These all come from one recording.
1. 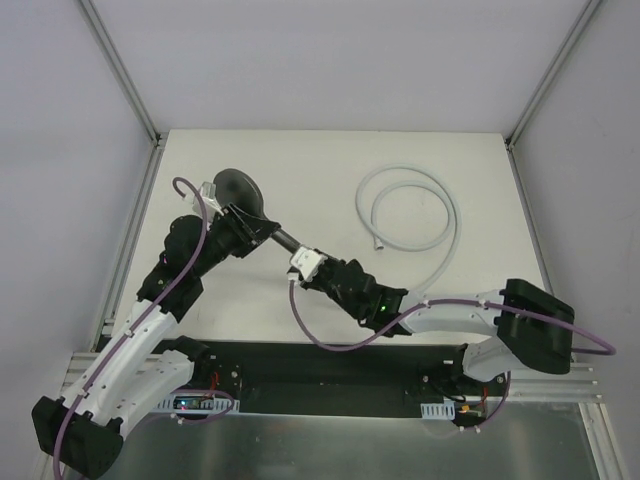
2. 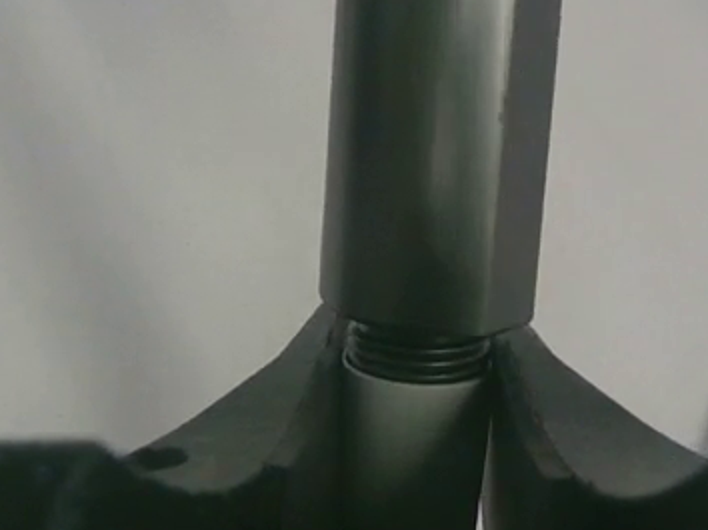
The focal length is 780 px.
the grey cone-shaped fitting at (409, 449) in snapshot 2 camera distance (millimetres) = 115
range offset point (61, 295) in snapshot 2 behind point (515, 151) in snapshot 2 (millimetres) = 170
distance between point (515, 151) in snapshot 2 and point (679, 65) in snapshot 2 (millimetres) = 444
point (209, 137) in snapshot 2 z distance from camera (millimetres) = 328
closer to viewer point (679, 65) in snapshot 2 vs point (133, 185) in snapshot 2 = point (133, 185) in snapshot 2
